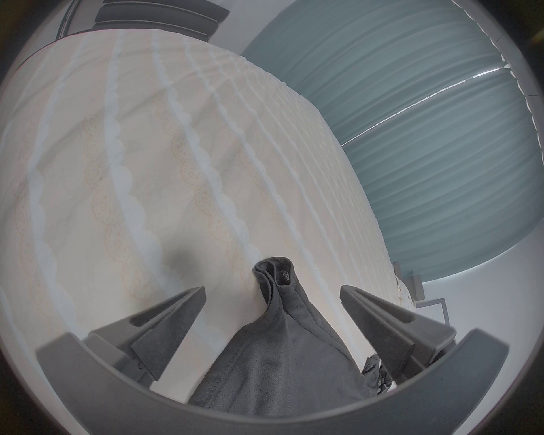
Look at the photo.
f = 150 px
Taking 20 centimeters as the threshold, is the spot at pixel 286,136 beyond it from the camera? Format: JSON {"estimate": true}
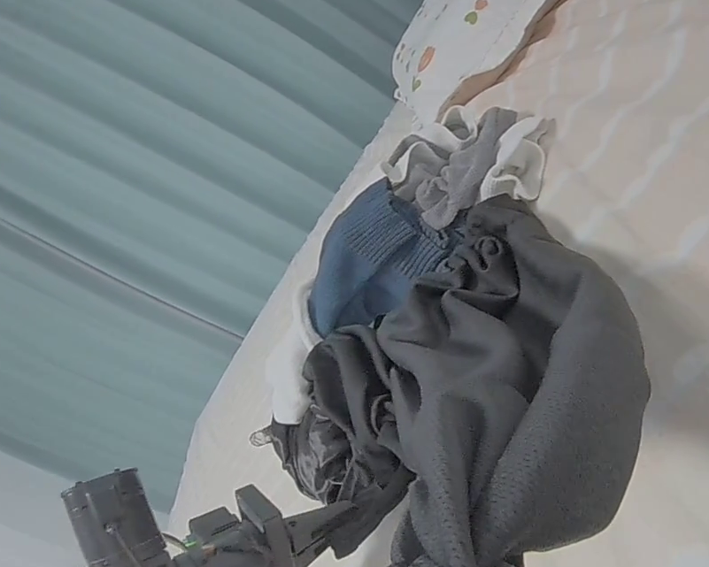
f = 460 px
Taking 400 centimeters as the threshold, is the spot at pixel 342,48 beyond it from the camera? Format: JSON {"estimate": false}
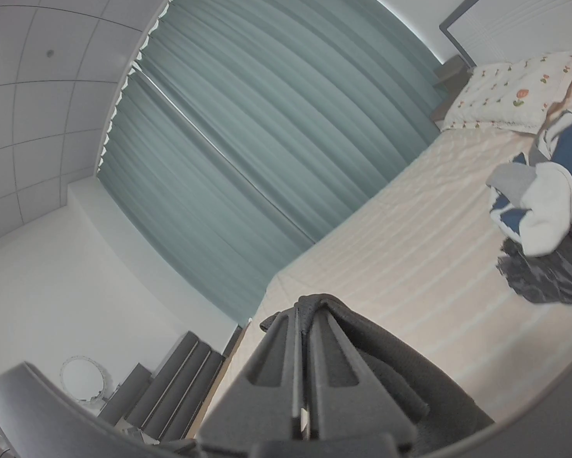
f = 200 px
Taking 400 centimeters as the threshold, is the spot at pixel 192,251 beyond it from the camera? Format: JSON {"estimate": false}
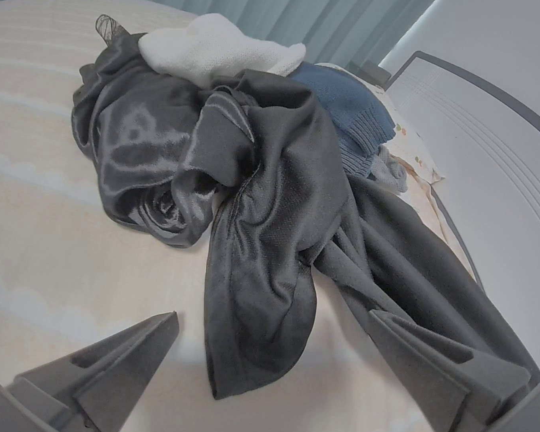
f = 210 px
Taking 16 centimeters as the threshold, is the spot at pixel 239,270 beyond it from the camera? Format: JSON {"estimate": false}
